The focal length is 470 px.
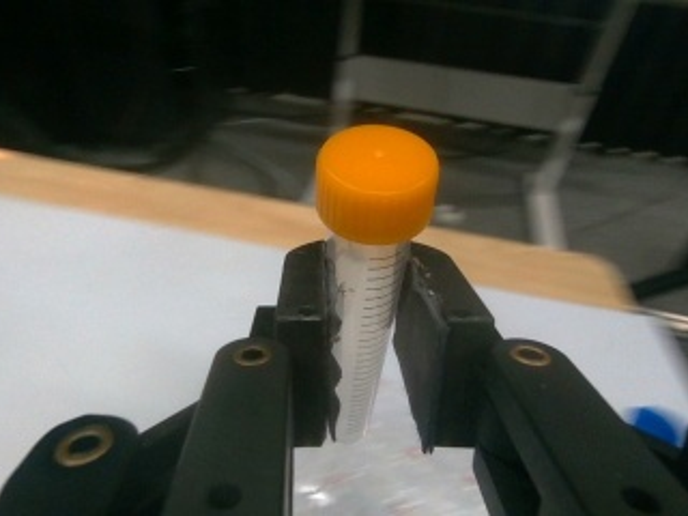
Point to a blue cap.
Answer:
(658, 422)

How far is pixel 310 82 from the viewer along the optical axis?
2.123m

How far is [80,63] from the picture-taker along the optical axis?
1317 millimetres

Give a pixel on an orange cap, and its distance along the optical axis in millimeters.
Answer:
[377, 183], 60 millimeters

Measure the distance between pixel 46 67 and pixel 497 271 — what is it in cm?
145.1

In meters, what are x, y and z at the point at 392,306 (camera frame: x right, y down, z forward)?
(0.009, 0.009, 0.089)

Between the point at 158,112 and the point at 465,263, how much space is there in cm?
134.5

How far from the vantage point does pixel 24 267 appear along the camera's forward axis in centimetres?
33.9

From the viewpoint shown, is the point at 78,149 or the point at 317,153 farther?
the point at 317,153

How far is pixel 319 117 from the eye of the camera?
2086mm

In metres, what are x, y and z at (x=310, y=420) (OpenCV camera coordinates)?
(-0.006, 0.028, 0.081)

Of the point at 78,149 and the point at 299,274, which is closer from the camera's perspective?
the point at 299,274

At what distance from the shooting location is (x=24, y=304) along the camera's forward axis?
0.311m

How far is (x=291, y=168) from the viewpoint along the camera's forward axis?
1.732 metres

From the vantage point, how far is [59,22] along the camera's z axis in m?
1.240

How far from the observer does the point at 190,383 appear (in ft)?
0.916

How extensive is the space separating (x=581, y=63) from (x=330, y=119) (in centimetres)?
100.8

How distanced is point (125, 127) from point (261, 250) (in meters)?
1.316

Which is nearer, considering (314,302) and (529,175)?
(314,302)
